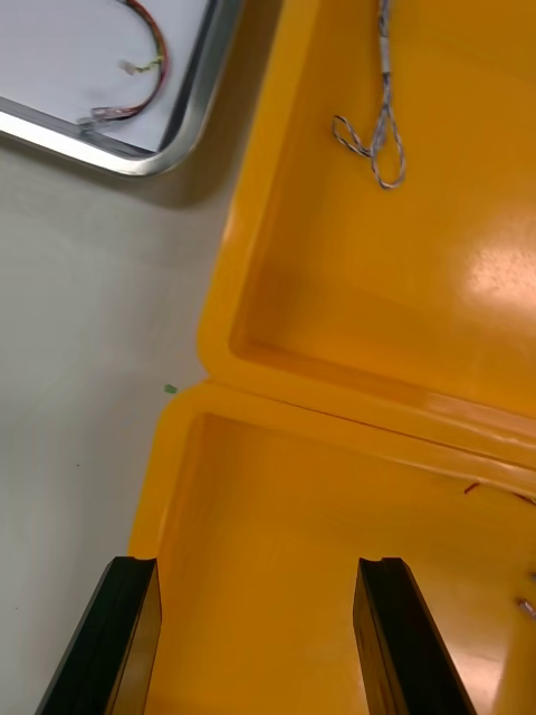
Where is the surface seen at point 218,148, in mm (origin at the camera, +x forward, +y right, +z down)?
(271, -25, -129)

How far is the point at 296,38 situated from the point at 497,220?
0.16 meters

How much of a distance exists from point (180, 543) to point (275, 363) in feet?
0.50

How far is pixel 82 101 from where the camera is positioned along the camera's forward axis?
26.6 cm

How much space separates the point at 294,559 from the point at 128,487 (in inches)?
4.83

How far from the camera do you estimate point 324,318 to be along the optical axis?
28.1 cm

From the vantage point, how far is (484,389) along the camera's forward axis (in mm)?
287

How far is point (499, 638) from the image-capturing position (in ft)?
1.01

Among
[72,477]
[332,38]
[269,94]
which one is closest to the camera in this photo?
[269,94]

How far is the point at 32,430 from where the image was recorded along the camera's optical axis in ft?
0.94

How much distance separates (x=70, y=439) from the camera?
28.9 centimetres

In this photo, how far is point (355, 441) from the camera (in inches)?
8.86

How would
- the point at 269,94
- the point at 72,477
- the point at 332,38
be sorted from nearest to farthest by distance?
the point at 269,94
the point at 332,38
the point at 72,477

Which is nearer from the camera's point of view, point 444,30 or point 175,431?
point 175,431

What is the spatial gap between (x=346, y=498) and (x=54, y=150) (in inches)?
11.25

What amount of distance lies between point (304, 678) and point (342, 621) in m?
0.05

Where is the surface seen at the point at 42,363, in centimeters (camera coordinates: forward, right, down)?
(28.2, -13.9, 0.4)

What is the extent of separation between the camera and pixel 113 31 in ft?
0.86

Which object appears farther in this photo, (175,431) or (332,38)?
(332,38)

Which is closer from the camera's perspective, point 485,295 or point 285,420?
point 285,420

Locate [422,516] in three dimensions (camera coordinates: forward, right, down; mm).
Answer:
(298, 112, 108)

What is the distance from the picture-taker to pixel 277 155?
20.7 centimetres

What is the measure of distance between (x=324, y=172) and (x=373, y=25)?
90mm
